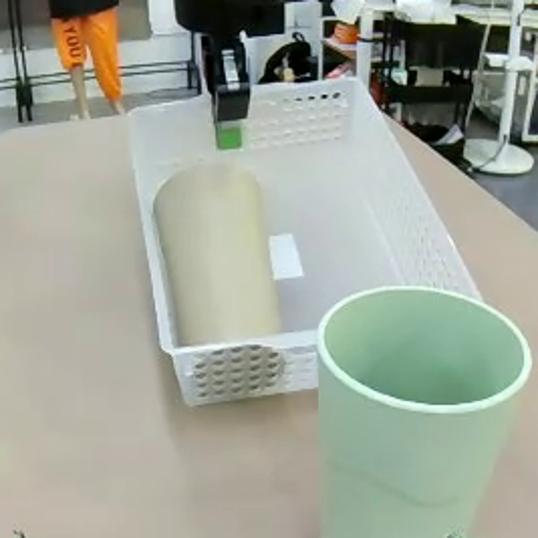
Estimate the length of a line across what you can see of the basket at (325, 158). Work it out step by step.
True span ≈ 21.4 cm
Edges: (150, 260), (434, 213)
Span in the image = √((434 − 150)² + (260 − 213)²) = 288 px
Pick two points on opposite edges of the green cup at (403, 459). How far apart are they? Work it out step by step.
True span ≈ 7.2 cm
Edges: (323, 459), (496, 459)
Span in the image = 496 − 323 = 173 px
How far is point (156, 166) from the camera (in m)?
0.629
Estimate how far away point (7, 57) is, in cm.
381.2
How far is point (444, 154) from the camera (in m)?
3.051
